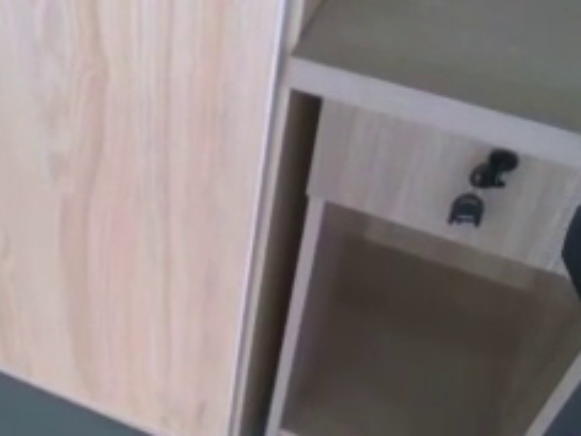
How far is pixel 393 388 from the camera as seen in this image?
3.307ft

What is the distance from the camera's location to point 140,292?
2.623 ft

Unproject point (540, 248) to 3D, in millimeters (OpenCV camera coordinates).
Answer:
(187, 26, 645)

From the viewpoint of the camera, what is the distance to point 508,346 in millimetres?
1068

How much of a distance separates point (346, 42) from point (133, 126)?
0.611ft

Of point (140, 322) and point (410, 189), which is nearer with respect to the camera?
point (410, 189)

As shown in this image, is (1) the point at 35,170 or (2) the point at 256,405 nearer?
(1) the point at 35,170

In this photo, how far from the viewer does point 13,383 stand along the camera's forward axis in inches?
40.82

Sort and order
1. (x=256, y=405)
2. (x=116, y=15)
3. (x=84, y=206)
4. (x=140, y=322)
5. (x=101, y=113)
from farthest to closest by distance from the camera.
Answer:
1. (x=256, y=405)
2. (x=140, y=322)
3. (x=84, y=206)
4. (x=101, y=113)
5. (x=116, y=15)

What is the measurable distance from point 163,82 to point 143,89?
0.021 metres

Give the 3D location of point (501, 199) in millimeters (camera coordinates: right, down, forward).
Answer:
(152, -11, 623)

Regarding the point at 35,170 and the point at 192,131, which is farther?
the point at 35,170

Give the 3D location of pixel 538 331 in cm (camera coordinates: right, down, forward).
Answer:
(26.8, 12.9, 92.7)

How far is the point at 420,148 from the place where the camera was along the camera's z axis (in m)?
0.616

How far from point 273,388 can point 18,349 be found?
31.5 cm

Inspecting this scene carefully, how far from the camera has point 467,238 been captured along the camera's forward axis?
2.158ft

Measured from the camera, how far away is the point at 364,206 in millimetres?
670

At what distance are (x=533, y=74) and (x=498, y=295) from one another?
0.565 metres

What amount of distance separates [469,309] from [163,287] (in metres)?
0.482

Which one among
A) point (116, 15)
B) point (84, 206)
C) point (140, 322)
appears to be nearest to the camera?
point (116, 15)

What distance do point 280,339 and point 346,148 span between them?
1.093ft

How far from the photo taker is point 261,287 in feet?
2.498

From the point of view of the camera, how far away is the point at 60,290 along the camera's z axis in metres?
0.835
